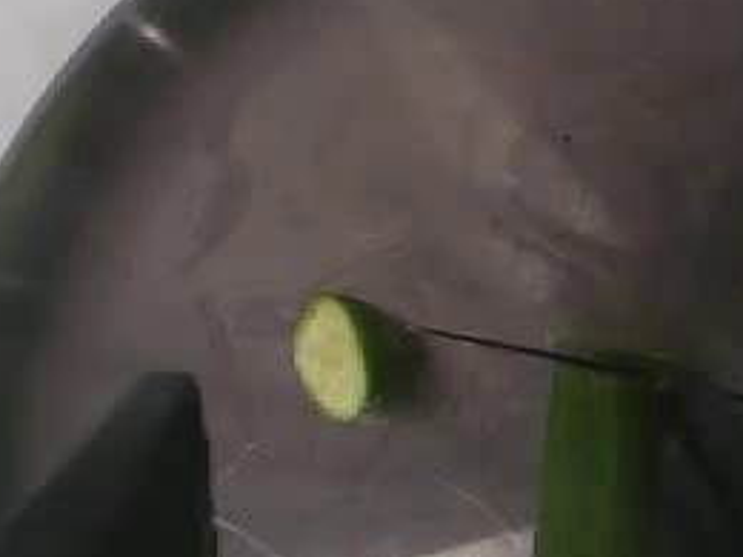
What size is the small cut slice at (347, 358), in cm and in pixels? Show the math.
Real size ≈ 2.2 cm
Edge pixels: (296, 326), (400, 391)
Apparent size = √((400 - 296)² + (391 - 326)²) = 123 px
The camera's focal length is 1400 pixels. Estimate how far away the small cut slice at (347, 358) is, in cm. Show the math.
Distance from the camera = focal length · real size / apparent size = 1400 · 2.2 / 123 = 25.0 cm
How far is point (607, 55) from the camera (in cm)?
26.1
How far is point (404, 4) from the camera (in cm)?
27.2
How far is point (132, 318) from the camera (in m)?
0.27
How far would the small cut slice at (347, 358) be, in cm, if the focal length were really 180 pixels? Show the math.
Distance from the camera = focal length · real size / apparent size = 180 · 2.2 / 123 = 3.2 cm
